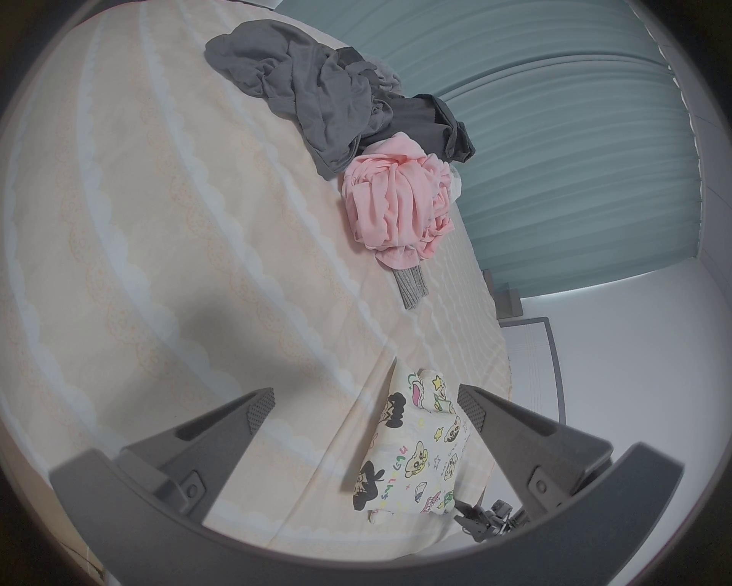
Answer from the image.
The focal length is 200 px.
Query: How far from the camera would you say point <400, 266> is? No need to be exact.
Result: approx. 284 mm
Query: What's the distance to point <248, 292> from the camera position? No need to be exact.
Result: approx. 134 mm
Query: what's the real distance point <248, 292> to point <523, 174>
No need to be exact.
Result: approx. 1615 mm
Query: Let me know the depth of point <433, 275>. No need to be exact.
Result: approx. 445 mm
